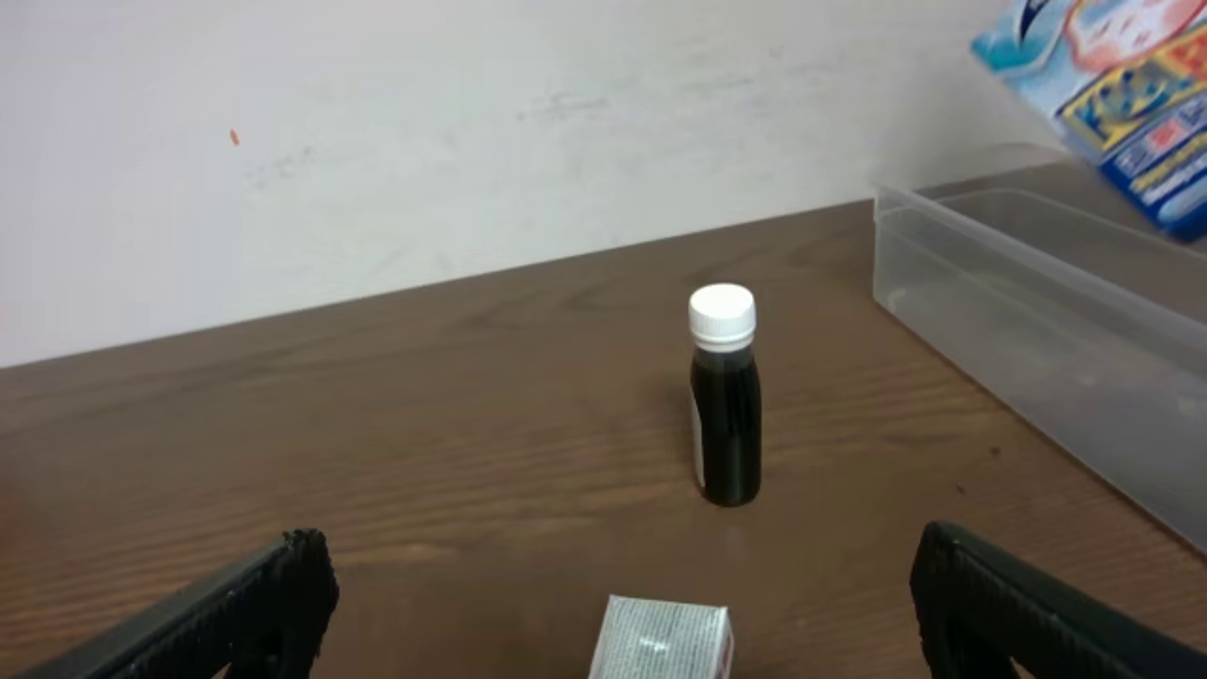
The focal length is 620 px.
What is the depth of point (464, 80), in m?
0.529
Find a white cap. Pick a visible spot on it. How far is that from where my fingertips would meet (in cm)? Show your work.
Where the fingertips would meet: pixel (602, 557), depth ≈ 9.5 cm
White cap: pixel (723, 302), depth ≈ 27.7 cm
Ahead = object depth - fingertip depth = 27.7 - 9.5 = 18.2 cm
Right of the fingertips ≈ 5.3 cm
Down from the fingertips ≈ -5.1 cm
Straight-line distance = sqrt(ahead^2 + right^2 + down^2) = sqrt(18.2^2 + 5.3^2 + (-5.1)^2) = 19.6 cm
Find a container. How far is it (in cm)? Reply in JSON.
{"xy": [1028, 276], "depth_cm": 31.2}
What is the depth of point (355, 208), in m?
0.568
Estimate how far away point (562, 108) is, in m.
0.552
